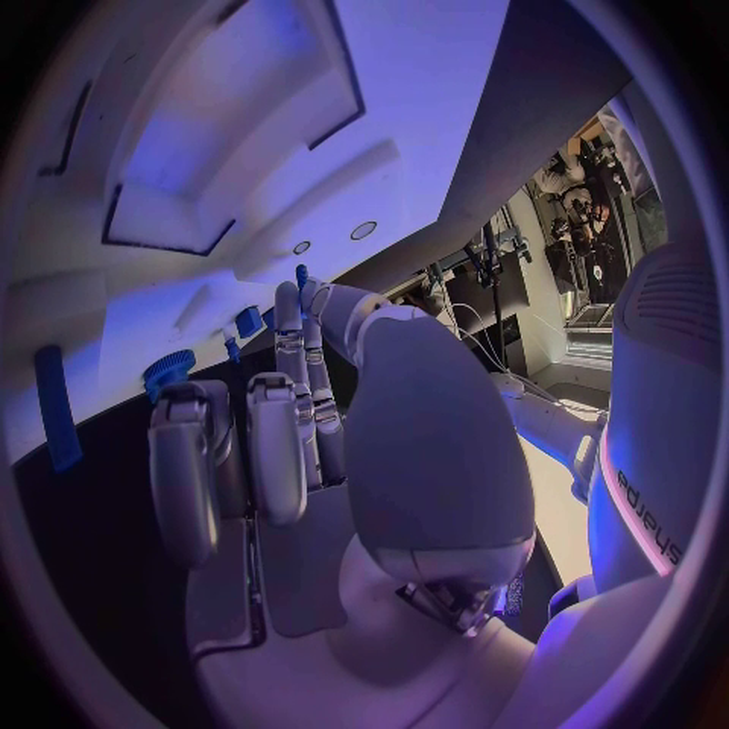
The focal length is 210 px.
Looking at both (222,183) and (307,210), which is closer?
(222,183)

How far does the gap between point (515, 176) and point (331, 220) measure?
238mm

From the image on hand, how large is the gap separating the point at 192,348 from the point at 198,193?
0.637 ft

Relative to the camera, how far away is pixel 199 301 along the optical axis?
111 millimetres

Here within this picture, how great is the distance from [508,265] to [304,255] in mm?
1538

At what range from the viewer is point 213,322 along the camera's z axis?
0.15m

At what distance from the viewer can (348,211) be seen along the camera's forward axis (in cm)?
11.0

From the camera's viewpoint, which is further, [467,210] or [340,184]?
[467,210]

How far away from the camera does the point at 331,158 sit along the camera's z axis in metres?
0.07

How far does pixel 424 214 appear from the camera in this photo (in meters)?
0.18

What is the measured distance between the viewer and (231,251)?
0.303 feet

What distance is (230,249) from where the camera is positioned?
0.09 meters

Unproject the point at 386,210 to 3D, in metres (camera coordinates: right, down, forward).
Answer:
(0.020, -0.091, 0.133)

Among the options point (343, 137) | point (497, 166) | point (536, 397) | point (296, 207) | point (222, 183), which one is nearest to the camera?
point (222, 183)

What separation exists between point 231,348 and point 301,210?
154mm

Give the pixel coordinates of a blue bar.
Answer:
(55, 407)

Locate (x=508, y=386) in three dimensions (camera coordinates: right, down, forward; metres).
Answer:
(0.352, 0.042, 0.407)

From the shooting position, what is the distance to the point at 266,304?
18.2 cm
